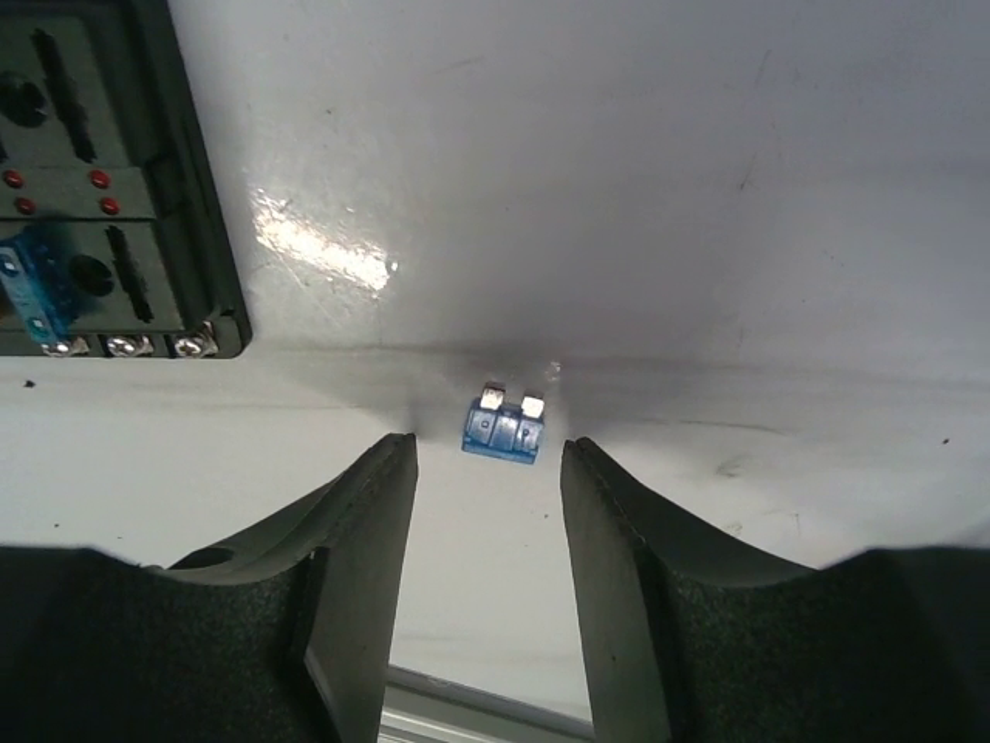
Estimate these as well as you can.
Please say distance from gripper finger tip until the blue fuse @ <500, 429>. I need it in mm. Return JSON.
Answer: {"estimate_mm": 8}
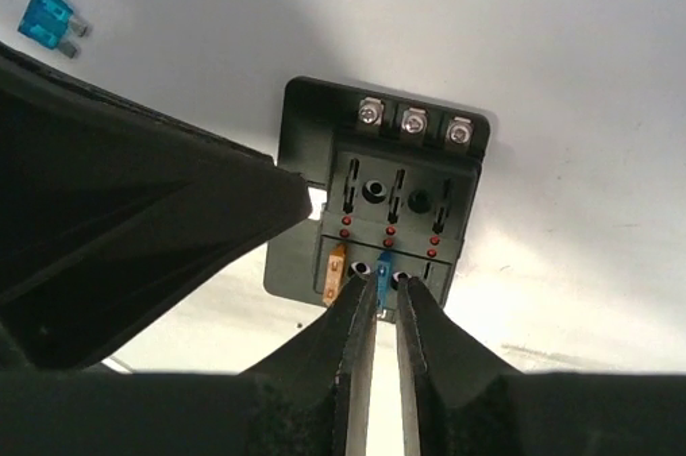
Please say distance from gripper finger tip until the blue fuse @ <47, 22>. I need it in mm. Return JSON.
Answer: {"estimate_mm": 150}
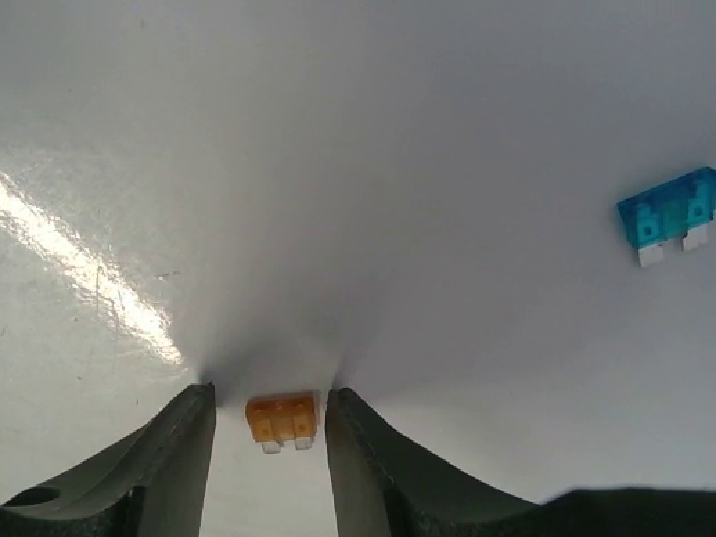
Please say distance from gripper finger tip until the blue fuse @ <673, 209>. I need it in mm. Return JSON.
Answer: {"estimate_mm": 106}
